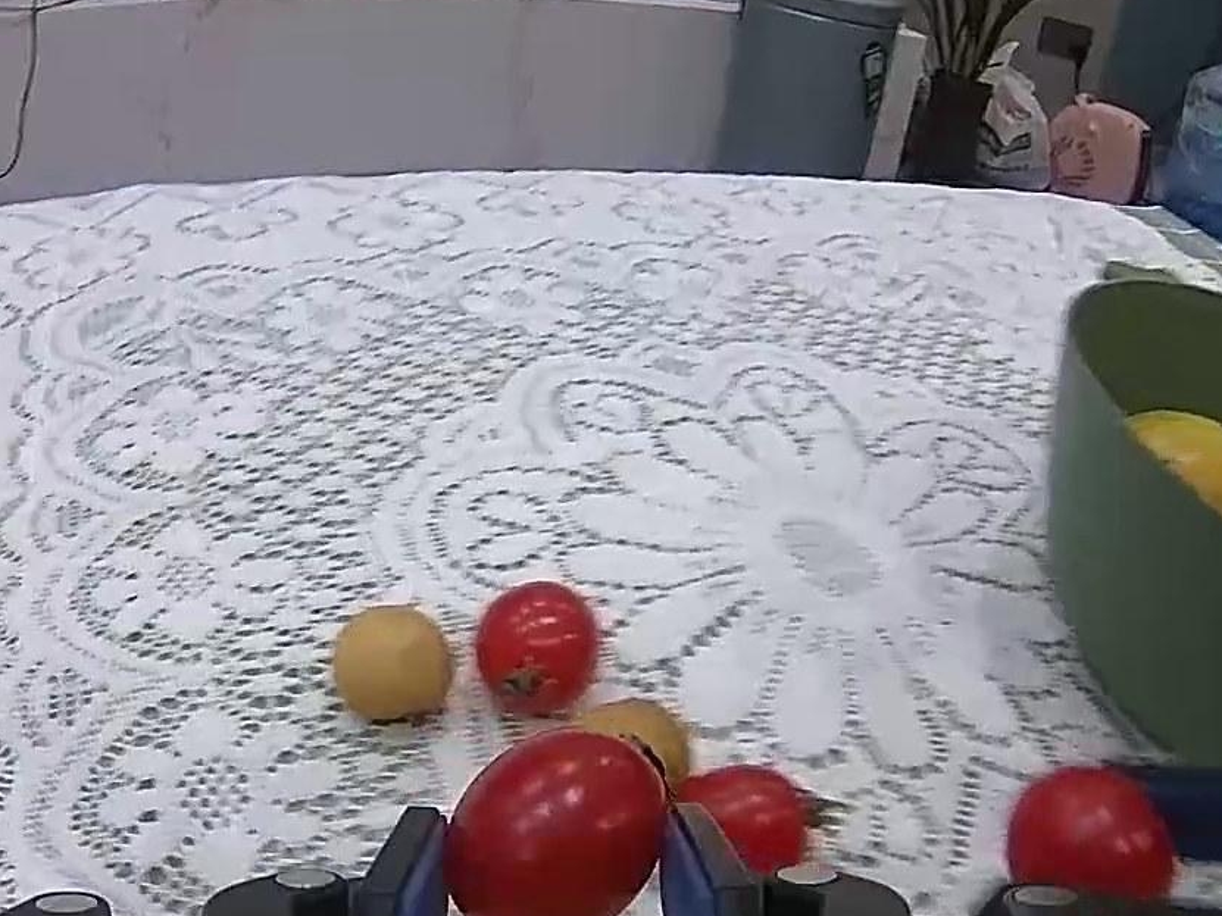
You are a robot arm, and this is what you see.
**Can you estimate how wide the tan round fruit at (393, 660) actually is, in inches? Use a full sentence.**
For the tan round fruit at (393, 660), the width is 1.0 inches.

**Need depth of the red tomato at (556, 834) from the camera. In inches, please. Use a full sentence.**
Relative to the camera, the red tomato at (556, 834) sits at a depth of 5.5 inches.

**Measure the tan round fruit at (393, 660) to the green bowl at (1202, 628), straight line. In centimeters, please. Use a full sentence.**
The actual distance between the tan round fruit at (393, 660) and the green bowl at (1202, 628) is close to 18.5 centimeters.

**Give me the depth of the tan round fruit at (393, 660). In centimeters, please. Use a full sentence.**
In this image, the depth of the tan round fruit at (393, 660) is roughly 23.6 centimeters.

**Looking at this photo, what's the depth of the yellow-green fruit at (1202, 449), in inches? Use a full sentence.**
The range from the camera to the yellow-green fruit at (1202, 449) is 11.1 inches.

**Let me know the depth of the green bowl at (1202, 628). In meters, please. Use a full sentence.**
From the viewpoint of this photo, the green bowl at (1202, 628) is 0.224 meters away.

